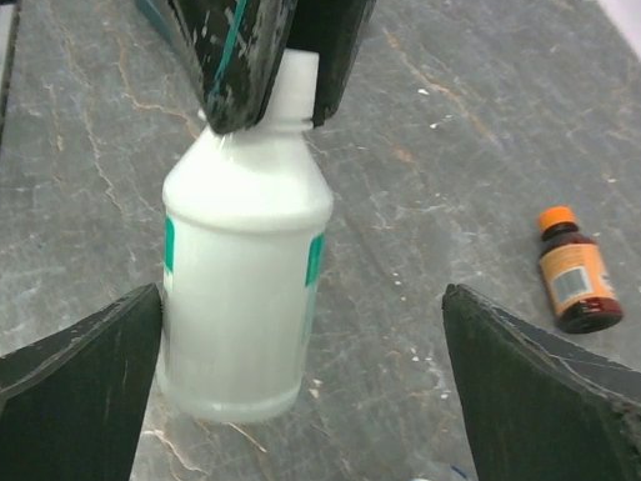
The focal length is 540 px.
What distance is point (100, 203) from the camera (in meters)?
0.40

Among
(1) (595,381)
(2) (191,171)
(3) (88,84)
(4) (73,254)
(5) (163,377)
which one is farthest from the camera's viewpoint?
(3) (88,84)

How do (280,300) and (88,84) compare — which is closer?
(280,300)

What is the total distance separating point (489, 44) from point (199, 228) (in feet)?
1.91

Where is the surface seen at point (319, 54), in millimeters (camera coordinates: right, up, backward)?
(0, 48, -137)

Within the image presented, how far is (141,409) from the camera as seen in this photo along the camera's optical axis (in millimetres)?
127

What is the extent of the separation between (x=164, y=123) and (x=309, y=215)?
35.8 centimetres

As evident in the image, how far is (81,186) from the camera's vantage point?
404mm

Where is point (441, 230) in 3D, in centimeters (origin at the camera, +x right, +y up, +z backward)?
(10.1, 0.9, -45.6)

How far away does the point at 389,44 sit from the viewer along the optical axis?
0.58m

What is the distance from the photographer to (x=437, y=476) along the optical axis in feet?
1.11

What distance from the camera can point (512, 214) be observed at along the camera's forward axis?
48.4 cm

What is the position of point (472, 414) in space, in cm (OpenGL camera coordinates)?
(3.4, -3.9, -12.2)

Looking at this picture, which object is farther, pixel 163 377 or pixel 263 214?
pixel 163 377

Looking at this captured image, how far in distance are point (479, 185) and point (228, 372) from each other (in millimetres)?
399

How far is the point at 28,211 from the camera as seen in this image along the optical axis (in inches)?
15.08

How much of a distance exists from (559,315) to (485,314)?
1.099ft

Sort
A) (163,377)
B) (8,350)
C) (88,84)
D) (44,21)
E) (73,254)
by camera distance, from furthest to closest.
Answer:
(44,21) → (88,84) → (73,254) → (8,350) → (163,377)

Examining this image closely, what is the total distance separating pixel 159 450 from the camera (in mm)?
319

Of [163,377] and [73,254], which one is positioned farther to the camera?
[73,254]

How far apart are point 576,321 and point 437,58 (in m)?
0.32

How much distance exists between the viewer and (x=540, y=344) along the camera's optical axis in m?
0.10
